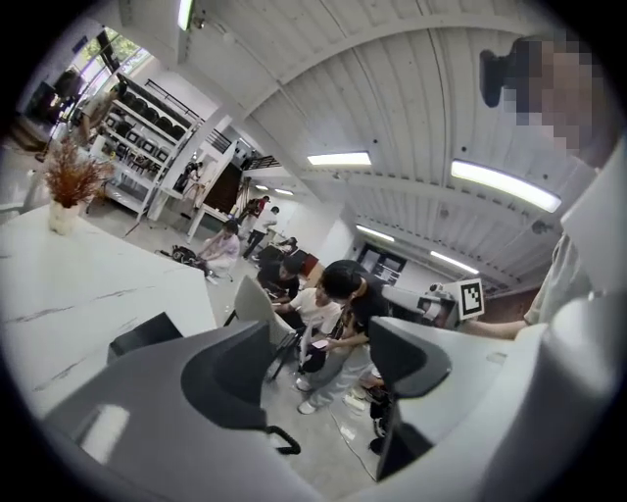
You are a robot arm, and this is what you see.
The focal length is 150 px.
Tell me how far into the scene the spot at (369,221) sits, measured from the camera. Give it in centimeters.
444.1
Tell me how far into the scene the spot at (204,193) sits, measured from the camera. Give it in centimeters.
372.4
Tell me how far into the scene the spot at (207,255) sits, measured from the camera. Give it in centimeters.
187.5
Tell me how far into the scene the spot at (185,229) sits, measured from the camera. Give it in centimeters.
249.3
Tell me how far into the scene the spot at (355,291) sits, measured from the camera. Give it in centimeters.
82.3
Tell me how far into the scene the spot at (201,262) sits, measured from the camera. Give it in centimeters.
168.9
